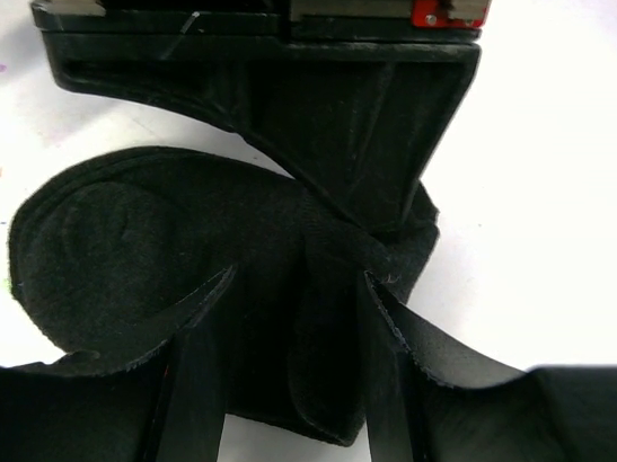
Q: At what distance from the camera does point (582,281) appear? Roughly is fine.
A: 0.21 meters.
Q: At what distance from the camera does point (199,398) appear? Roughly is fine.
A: 0.10 meters.
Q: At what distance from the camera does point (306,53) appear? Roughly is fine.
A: 0.10 meters.
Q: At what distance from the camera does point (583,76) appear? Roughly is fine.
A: 0.24 meters.
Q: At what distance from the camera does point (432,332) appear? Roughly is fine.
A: 0.09 meters.
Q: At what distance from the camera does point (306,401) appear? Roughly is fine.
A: 0.15 meters.
